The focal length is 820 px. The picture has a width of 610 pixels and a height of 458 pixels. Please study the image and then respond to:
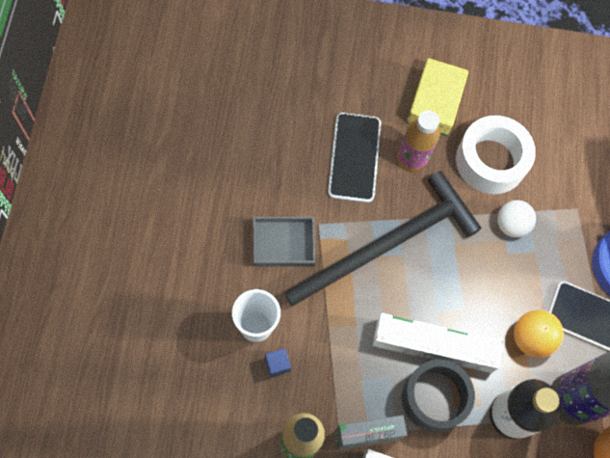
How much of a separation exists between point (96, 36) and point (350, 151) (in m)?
0.461

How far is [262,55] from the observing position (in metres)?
1.358

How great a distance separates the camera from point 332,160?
1.291 m

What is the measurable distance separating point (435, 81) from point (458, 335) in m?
0.416

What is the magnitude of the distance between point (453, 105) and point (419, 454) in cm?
54.3

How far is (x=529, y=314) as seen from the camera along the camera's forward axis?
3.857 ft

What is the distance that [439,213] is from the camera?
1.250 metres

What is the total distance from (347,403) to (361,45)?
1.958 ft

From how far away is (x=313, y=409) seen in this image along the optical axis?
1162 mm

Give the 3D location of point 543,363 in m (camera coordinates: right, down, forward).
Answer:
(0.354, 0.200, 1.203)

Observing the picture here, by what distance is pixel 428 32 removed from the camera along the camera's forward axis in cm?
139.3

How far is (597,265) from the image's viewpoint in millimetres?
1240

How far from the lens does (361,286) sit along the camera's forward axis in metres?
1.228

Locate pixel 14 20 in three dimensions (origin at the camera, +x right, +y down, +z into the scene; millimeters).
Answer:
(-407, -292, 1155)

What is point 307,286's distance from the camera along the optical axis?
119.6 centimetres

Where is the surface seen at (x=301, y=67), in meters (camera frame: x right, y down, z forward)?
(-0.006, -0.267, 1.355)
